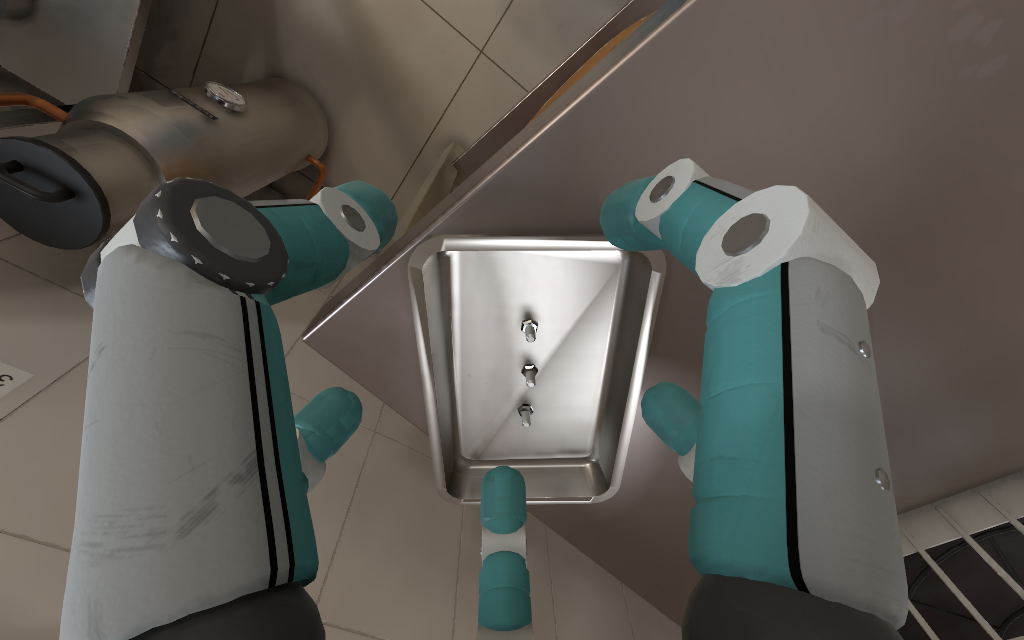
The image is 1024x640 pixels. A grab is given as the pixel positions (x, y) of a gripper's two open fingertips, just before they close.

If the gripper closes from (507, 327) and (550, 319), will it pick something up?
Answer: Yes

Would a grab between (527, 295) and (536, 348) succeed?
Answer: Yes

